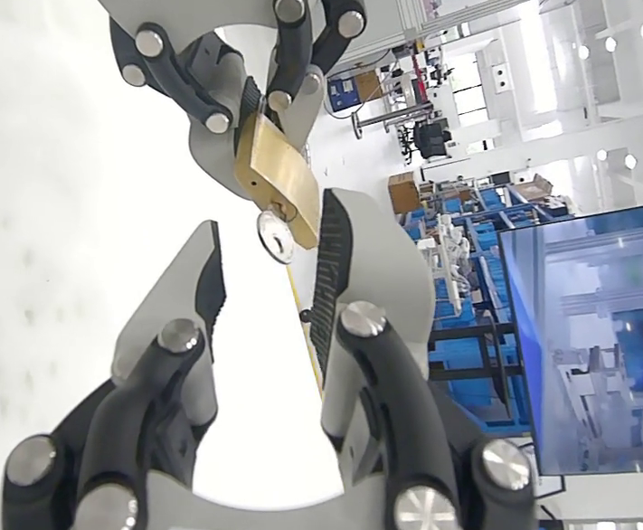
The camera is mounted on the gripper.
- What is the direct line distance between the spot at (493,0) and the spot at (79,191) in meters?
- 3.09 m
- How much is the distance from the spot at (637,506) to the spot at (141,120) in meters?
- 2.91 m
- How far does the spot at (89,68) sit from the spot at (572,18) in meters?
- 7.62 m
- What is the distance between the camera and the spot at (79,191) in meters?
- 0.23 m
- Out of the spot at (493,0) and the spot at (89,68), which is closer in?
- The spot at (89,68)
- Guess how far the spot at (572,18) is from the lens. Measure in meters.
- 6.05 m
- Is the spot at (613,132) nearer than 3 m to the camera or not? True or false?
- False
